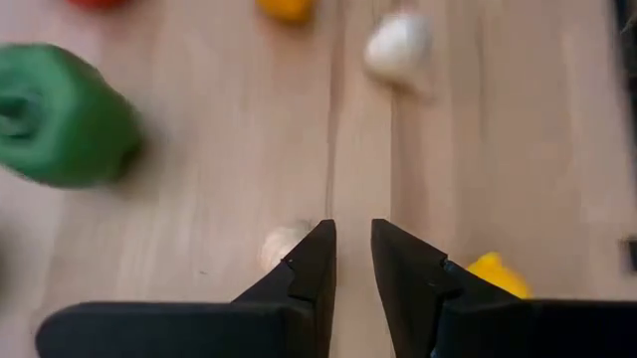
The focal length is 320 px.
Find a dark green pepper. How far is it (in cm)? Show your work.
Pixel: (70, 130)
Endpoints: (70, 53), (70, 187)
Span in pixels = 187 − 53 = 134 px
True span ≈ 7.6 cm
Depth = focal length × true span / span in pixels = 320 × 7.6 / 134 = 18.1 cm
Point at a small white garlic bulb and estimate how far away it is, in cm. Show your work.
Pixel: (396, 51)
Endpoints: (373, 35), (426, 56)
Span in pixels = √((426 − 373)² + (56 − 35)²) = 57 px
True span ≈ 3.9 cm
Depth = focal length × true span / span in pixels = 320 × 3.9 / 57 = 21.9 cm
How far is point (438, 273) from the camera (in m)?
0.068
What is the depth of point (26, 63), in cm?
16.6
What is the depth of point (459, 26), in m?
0.258
